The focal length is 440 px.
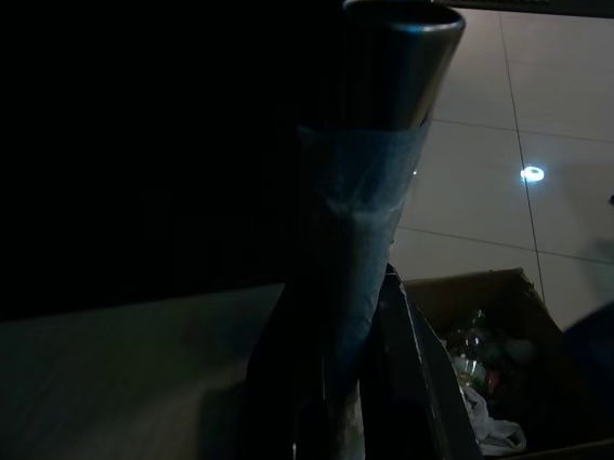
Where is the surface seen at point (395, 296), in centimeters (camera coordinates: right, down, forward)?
(1.6, 1.2, 7.9)

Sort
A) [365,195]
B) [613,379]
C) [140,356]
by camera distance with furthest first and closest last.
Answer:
1. [140,356]
2. [613,379]
3. [365,195]

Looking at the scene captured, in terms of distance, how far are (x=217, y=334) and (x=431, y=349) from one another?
0.85m

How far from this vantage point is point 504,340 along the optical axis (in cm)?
76.0

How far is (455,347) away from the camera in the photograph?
29.54 inches

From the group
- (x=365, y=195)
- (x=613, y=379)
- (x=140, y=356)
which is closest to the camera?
(x=365, y=195)

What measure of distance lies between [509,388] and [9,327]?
94.9 cm

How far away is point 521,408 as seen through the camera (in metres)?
0.66

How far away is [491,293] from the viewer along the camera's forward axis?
2.529ft

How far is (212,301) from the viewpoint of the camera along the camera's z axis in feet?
3.04

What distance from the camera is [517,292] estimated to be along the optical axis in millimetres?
756

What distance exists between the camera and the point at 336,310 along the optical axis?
7.1cm

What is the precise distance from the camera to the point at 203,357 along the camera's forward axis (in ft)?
2.77

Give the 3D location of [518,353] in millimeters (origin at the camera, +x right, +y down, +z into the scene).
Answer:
(355, 207, 727)

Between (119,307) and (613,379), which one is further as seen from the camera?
(119,307)

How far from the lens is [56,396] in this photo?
0.80 metres

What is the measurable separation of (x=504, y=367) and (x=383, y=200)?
76.9 centimetres

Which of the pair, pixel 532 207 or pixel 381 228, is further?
pixel 532 207

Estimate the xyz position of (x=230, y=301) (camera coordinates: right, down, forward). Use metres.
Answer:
(-0.161, 0.151, 0.927)

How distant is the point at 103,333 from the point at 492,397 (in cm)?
73.0

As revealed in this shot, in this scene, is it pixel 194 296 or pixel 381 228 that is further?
pixel 194 296

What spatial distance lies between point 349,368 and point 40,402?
915mm

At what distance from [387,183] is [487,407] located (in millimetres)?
718
